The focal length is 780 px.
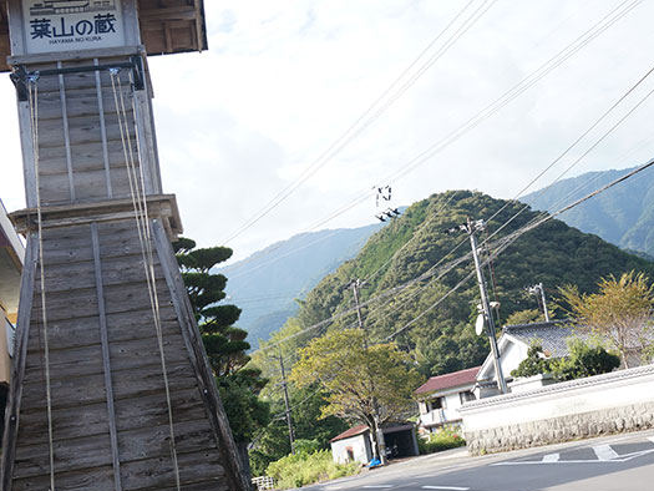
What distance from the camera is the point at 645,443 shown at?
15.8 metres

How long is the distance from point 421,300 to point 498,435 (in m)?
43.4

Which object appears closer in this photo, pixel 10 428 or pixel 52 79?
pixel 10 428

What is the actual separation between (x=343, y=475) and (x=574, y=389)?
22.2 metres

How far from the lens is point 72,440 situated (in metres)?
6.98

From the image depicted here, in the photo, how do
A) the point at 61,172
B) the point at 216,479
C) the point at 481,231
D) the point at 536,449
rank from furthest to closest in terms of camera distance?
the point at 481,231
the point at 536,449
the point at 61,172
the point at 216,479

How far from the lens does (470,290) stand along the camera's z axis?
66444 mm

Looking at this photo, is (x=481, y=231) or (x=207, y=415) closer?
(x=207, y=415)

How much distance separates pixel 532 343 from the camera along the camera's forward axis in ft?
151

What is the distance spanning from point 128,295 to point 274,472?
46.4m

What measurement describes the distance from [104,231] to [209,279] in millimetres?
15871

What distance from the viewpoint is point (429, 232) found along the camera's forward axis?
6824cm

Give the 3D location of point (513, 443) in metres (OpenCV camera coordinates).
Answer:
(5.89, 6.22, 24.24)

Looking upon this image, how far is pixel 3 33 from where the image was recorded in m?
10.1

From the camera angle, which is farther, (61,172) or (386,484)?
(386,484)

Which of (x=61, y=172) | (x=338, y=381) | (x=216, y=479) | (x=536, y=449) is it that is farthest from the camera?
(x=338, y=381)

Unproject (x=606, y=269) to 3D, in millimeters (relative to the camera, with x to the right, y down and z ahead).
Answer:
(22669, 1986, 61910)

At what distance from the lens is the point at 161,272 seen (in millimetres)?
7775

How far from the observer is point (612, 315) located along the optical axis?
113 feet

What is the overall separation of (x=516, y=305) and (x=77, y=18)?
55.6 metres

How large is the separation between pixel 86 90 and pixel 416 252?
5873 cm

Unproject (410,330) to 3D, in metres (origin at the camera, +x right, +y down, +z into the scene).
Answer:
(7.40, 7.55, 68.68)

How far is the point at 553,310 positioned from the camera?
6117cm
